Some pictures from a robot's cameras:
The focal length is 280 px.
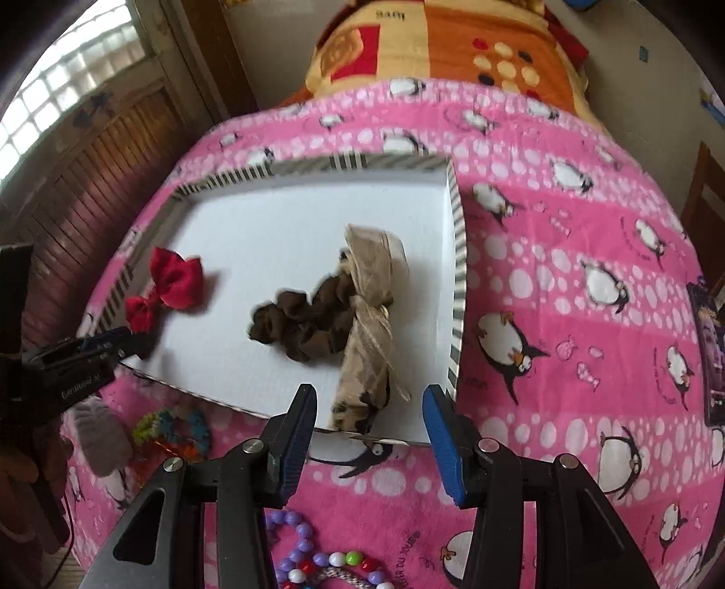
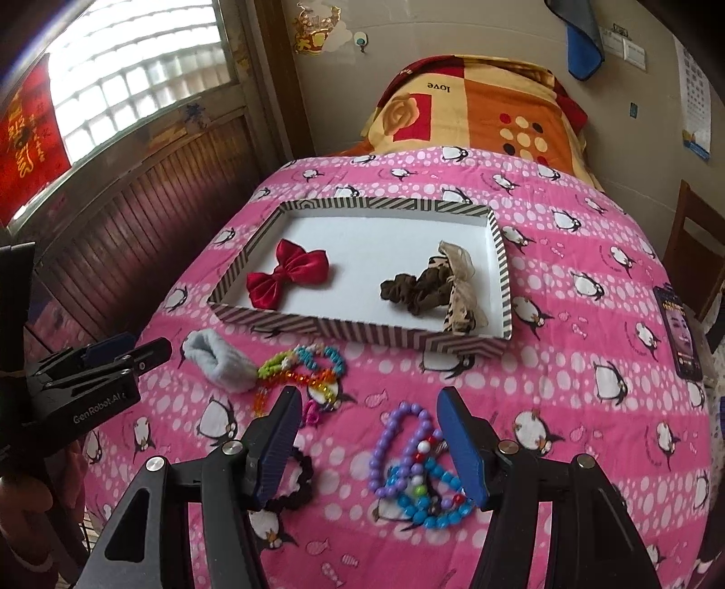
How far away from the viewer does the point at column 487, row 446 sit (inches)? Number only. 3.0
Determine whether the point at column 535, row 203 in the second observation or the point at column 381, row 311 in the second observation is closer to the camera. point at column 381, row 311 in the second observation
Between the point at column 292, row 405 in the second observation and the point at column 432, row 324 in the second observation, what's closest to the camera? point at column 292, row 405 in the second observation
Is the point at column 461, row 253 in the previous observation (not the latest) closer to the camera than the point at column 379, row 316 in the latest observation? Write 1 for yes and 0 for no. 1
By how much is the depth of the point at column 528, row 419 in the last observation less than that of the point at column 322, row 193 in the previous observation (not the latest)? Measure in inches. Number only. 1.9
